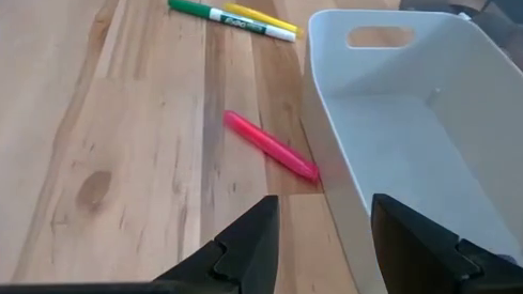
move to the yellow marker at (x=258, y=15) in tool frame ... 5 centimetres to the left, 6 centimetres up and 29 centimetres forward
tool tip to the green marker at (x=229, y=17) ... 29 centimetres
the pink marker at (x=267, y=145) left or right of hand ... left
the pink marker at (x=267, y=145) distance to camera ... 25 centimetres
